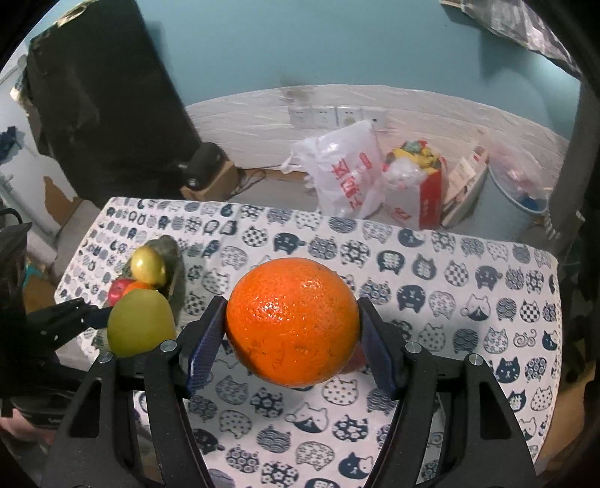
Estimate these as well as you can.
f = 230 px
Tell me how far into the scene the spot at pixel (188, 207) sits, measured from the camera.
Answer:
Approx. 43.5 centimetres.
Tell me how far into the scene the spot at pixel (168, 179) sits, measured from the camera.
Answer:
Approx. 87.8 centimetres.
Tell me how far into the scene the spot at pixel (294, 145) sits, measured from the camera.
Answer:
Approx. 70.1 centimetres.
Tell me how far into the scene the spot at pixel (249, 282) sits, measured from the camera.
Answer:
Approx. 10.4 centimetres.
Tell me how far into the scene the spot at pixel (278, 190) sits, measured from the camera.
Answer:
Approx. 97.5 centimetres.
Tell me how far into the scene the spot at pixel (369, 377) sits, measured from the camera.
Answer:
Approx. 22.7 centimetres.
